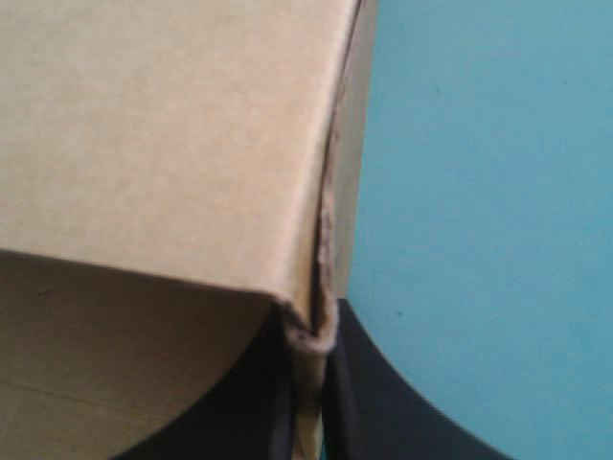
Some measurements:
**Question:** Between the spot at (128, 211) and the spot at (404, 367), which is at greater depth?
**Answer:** The spot at (404, 367) lies farther out.

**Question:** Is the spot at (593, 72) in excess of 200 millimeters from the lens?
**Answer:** yes

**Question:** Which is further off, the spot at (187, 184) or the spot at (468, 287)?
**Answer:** The spot at (468, 287) is further away.

